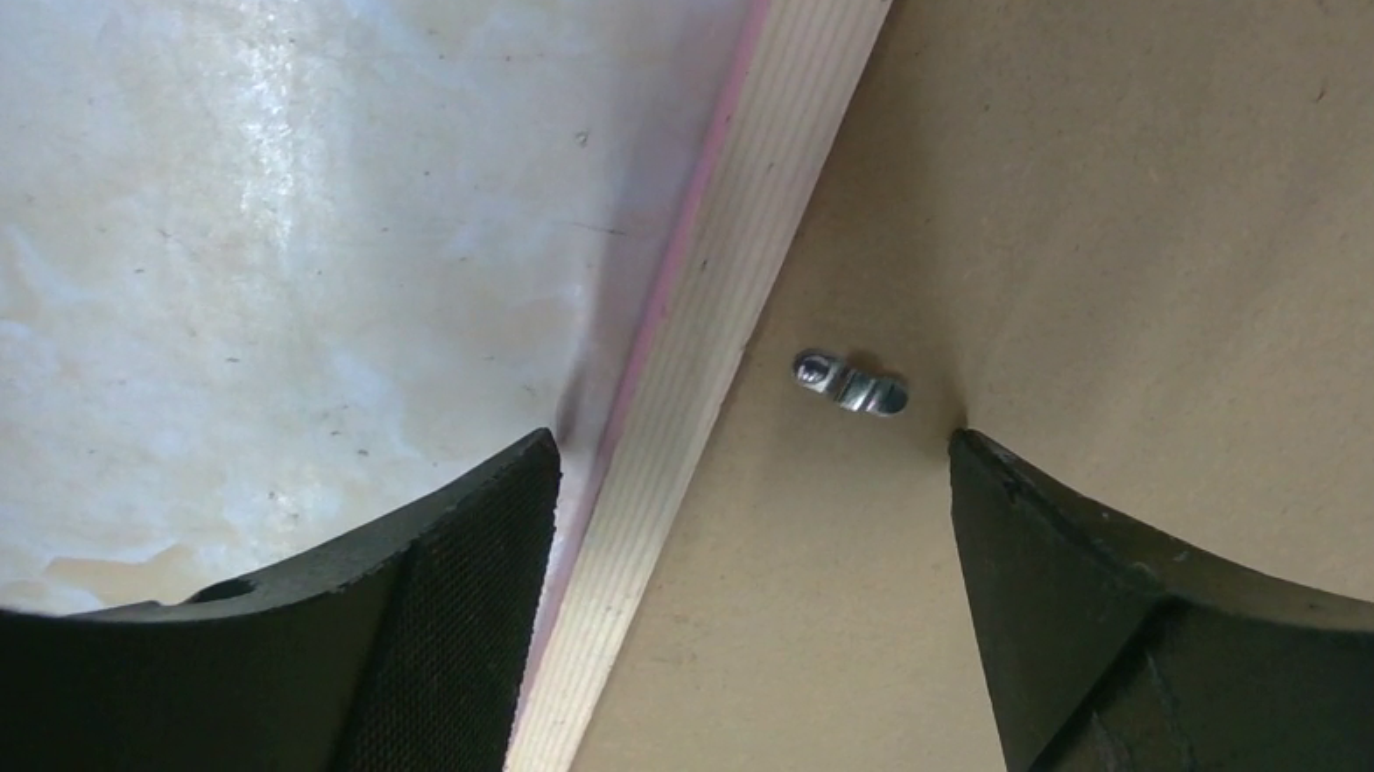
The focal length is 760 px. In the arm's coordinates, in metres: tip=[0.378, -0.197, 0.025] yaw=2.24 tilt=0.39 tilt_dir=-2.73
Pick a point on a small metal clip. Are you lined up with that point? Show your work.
Small metal clip: pixel (869, 394)
Going straight down, the gripper lands at: (752, 439)
Error right in the image ~ 0.022 m
Error up in the image ~ 0.010 m
Image right, in the arm's axes = (cos(yaw), sin(yaw)) = (cos(2.24), sin(2.24)) = (-0.620, 0.784)
Image up, in the arm's axes = (-sin(yaw), cos(yaw)) = (-0.784, -0.620)
Move = error right * image right + error up * image up = 0.022 * (-0.620, 0.784) + 0.010 * (-0.784, -0.620) = (-0.021, 0.011) m
New position = tip + move = (0.378, -0.197) + (-0.021, 0.011) = (0.357, -0.186) m
Distance to move = sqrt((-0.021)**2 + 0.011**2) = 0.024 m
Lined up (within 0.02 m)? 0.024 >= 0.02, so no
